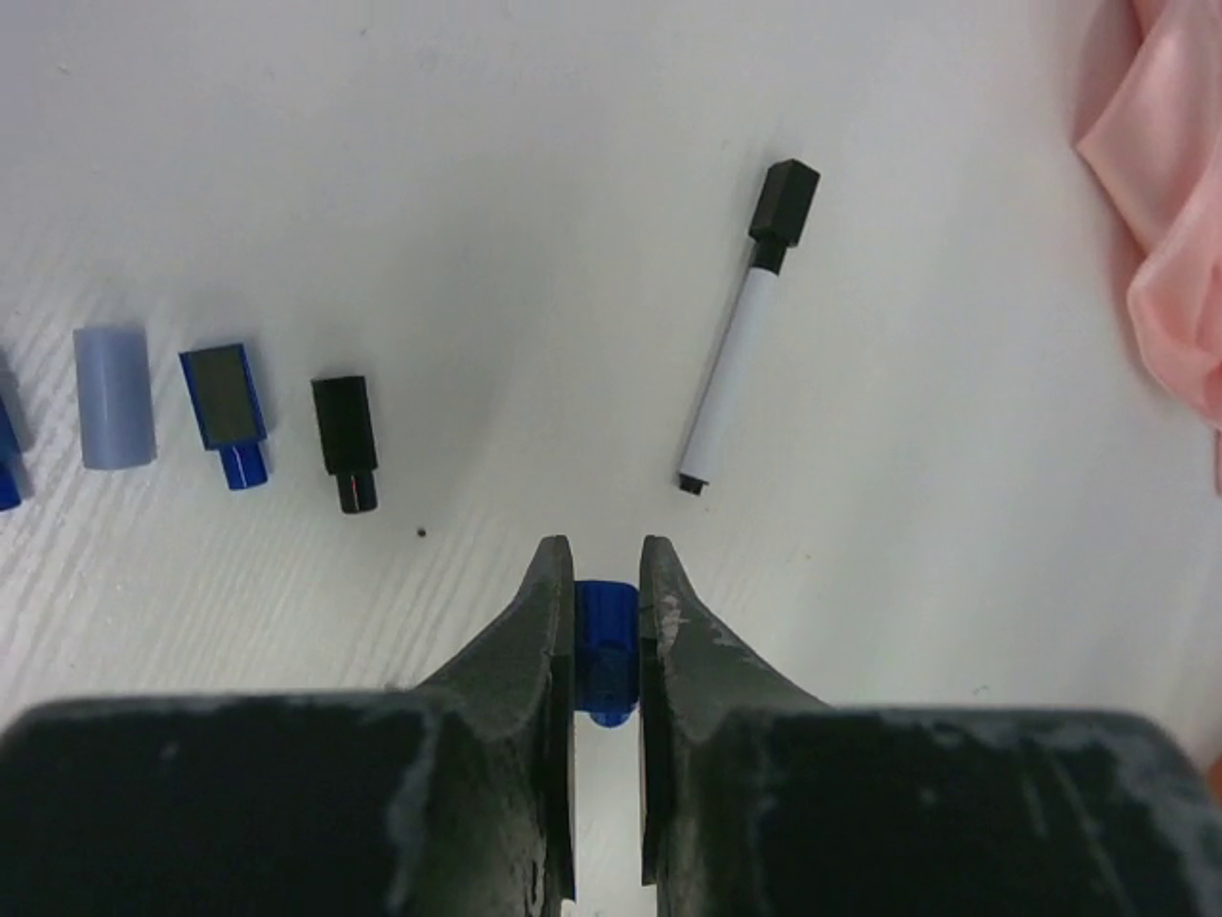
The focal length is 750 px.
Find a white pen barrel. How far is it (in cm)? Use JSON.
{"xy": [753, 306], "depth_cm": 22.8}
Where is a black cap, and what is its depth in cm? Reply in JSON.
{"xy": [340, 402], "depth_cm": 17.4}
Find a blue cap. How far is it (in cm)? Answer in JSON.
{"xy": [111, 354], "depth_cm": 15.6}
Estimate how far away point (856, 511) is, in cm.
26.2
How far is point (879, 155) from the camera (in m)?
0.247
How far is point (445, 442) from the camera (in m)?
0.197
